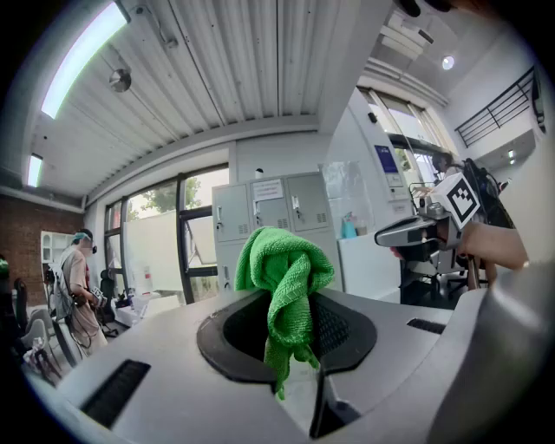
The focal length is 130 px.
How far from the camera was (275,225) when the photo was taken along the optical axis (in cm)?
94.7

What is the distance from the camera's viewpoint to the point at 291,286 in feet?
0.286

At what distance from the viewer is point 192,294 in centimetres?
159.9

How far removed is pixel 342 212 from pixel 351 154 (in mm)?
1046

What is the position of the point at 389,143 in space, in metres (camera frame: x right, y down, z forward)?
(1.745, -1.248, 1.537)

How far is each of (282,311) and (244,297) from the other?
0.104 feet

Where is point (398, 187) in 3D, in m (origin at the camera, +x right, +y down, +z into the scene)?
(1.658, -0.478, 1.440)

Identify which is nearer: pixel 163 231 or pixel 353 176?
pixel 353 176

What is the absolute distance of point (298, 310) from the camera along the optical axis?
0.294 feet

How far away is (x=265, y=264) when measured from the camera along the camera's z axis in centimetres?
9.9

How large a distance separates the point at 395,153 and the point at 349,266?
78.89 inches

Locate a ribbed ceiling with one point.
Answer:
(252,62)

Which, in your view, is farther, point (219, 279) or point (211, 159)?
point (211, 159)

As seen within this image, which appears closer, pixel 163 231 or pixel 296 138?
pixel 296 138

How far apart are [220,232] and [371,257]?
118.5 cm

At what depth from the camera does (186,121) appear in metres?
1.200

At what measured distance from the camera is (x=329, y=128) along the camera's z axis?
1450 millimetres

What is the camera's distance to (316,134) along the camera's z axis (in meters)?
1.550
